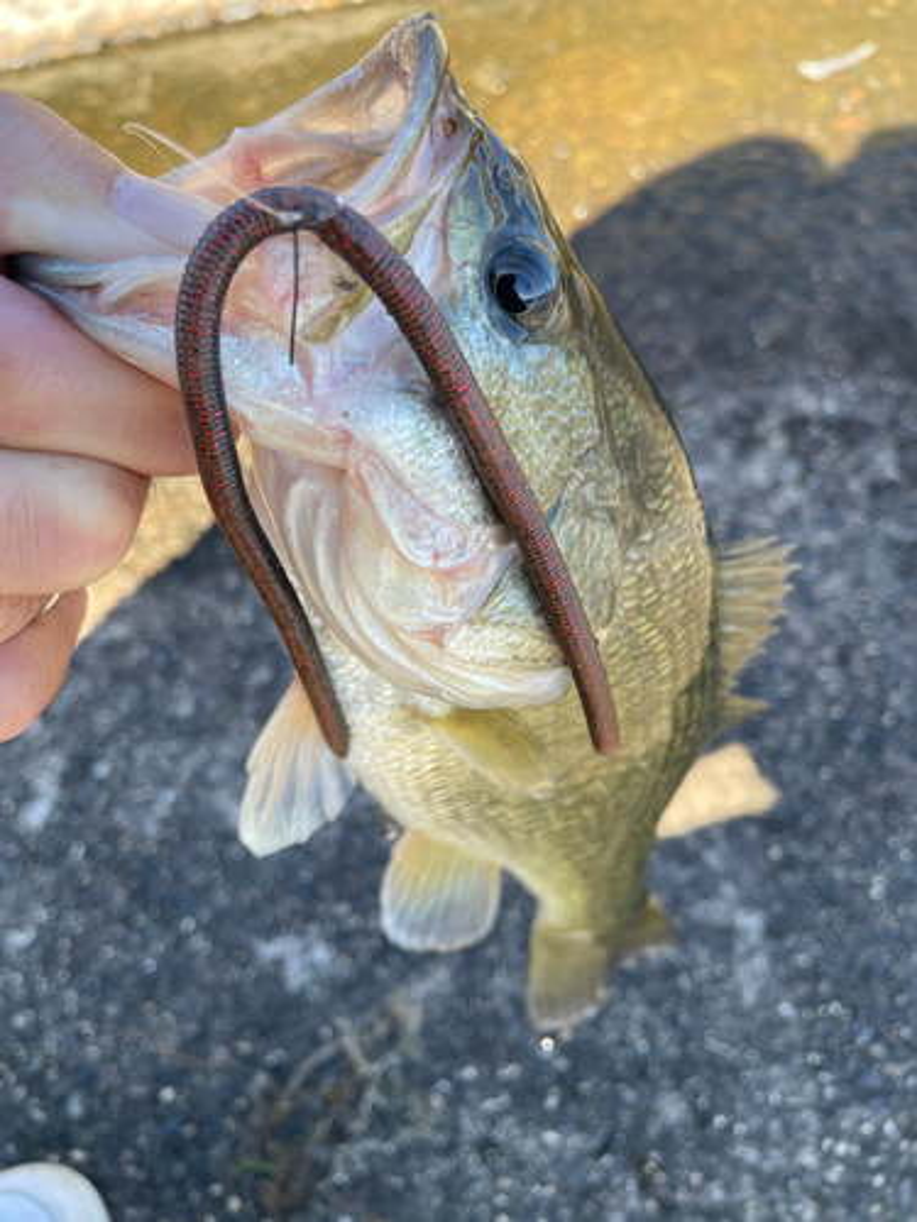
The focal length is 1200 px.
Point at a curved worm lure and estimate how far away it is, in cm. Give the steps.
Pixel: (441, 377)
Endpoints: (216, 221), (602, 753)
Size in pixels = sqrt((602 - 216)^2 + (753 - 221)^2) = 657 px
True size ≈ 9.5 cm
Distance = focal length * true size / size in pixels = 1200 * 9.5 / 657 = 17.4 cm
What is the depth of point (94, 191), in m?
0.181
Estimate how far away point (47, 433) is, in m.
0.193
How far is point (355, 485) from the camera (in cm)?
20.0
